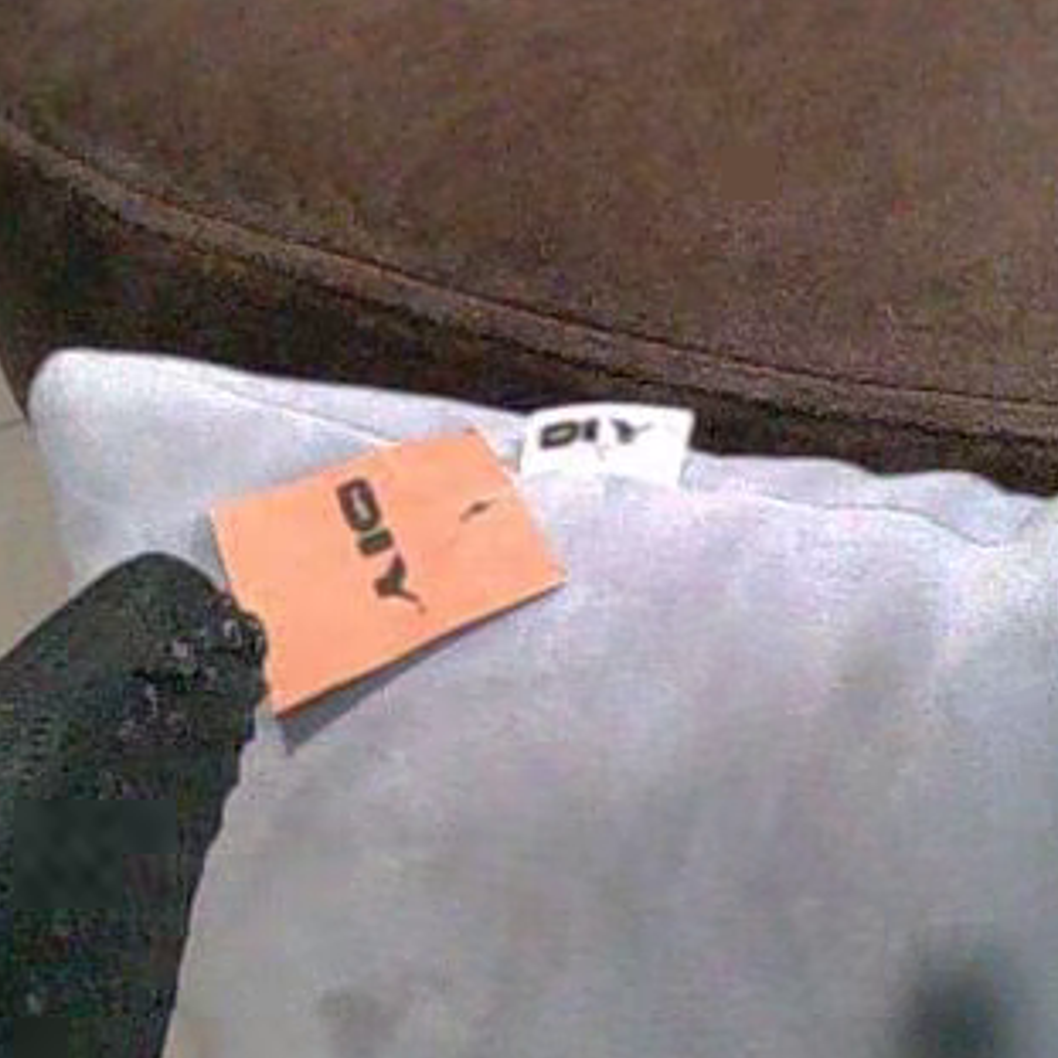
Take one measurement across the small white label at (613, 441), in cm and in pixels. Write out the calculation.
Real size ≈ 3.0 cm
Edges: (526, 436), (689, 447)
Size in pixels = √((689 − 526)² + (447 − 436)²) = 163 px
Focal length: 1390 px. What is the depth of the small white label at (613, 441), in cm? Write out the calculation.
Distance from the camera = focal length × real size ÷ size in pixels = 1390 × 3.0 ÷ 163 = 25.6 cm
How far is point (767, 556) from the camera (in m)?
0.223
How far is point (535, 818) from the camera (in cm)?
21.0
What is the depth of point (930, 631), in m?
0.208
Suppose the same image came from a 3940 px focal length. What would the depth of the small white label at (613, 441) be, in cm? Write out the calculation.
Distance from the camera = focal length × real size ÷ size in pixels = 3940 × 3.0 ÷ 163 = 72.5 cm
